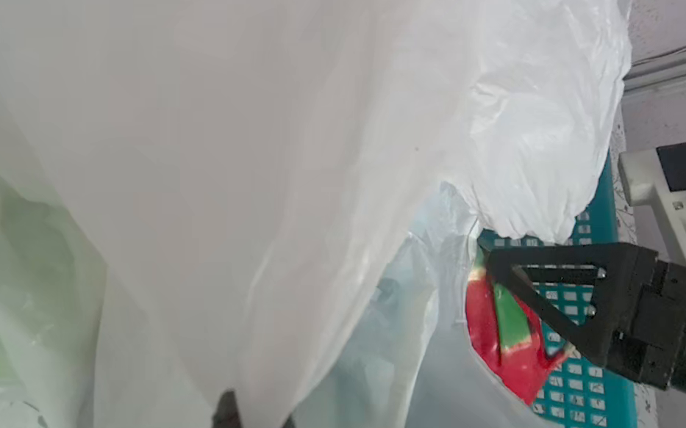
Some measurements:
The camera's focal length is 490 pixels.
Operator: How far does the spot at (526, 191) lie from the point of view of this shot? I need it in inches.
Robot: 6.5
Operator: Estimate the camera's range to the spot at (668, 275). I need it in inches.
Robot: 11.8
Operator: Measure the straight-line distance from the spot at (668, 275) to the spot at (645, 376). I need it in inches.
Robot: 2.0
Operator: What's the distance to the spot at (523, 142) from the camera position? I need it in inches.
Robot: 5.9
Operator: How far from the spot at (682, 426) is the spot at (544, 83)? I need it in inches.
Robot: 29.2
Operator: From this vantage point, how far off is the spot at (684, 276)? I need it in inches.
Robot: 11.9
